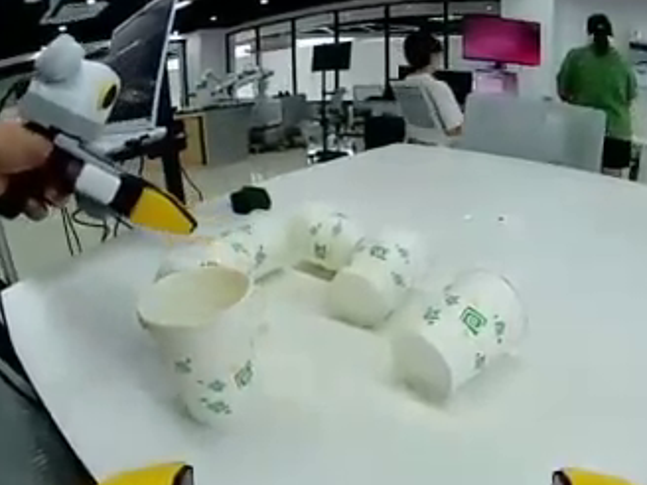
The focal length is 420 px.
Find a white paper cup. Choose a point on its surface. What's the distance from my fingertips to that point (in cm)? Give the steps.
Where the fingertips would meet: pixel (402, 445), depth ≈ 12.8 cm
White paper cup: pixel (369, 288), depth ≈ 33.5 cm
Ahead = object depth - fingertip depth = 33.5 - 12.8 = 20.7 cm
Right of the fingertips ≈ -0.9 cm
Down from the fingertips ≈ -4.4 cm
Distance = √(ahead² + right² + down²) = √(20.7² + (-0.9)² + (-4.4)²) = 21.2 cm
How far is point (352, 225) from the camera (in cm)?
42.4
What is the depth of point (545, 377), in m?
0.29
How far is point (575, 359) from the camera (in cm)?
30.9
